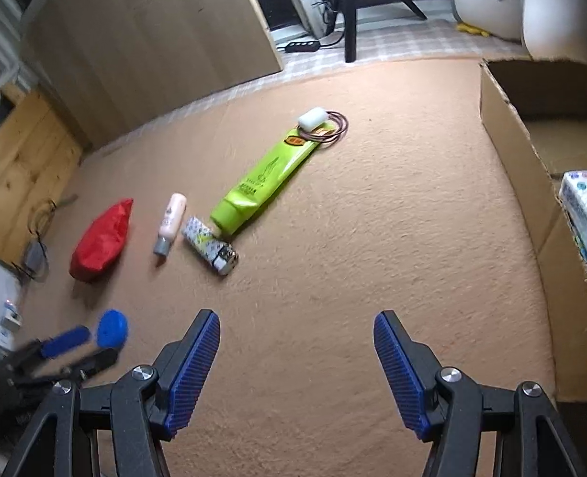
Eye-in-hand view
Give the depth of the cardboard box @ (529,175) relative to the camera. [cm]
14.3 centimetres

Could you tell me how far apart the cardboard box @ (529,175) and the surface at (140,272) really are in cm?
37.1 centimetres

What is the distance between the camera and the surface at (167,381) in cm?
7.0 centimetres

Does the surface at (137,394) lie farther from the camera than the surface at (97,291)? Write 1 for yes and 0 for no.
0

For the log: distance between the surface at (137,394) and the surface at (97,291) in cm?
34.1 centimetres

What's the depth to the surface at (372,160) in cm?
25.1 centimetres

